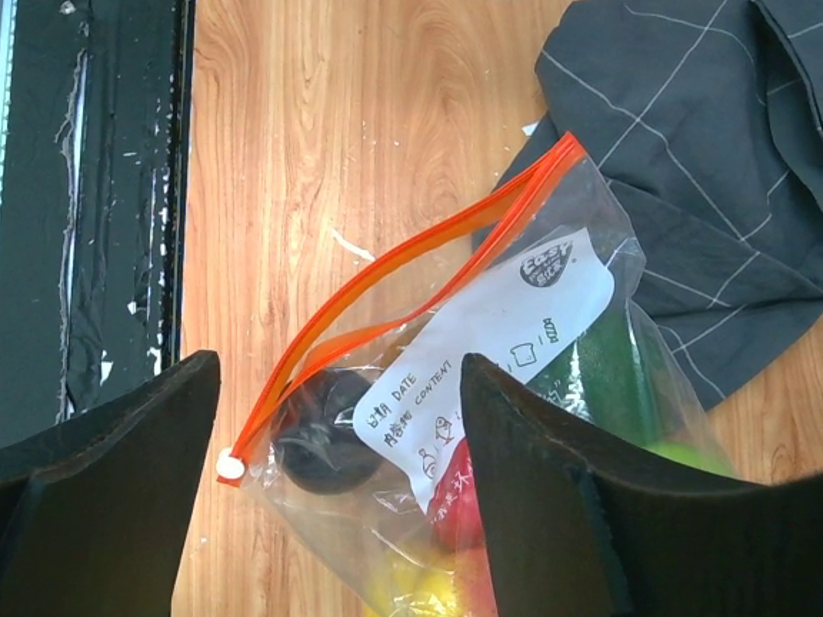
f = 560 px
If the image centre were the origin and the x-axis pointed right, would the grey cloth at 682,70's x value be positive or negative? positive
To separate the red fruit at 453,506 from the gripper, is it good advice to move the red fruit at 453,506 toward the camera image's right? yes
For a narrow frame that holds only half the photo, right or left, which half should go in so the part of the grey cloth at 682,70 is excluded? left
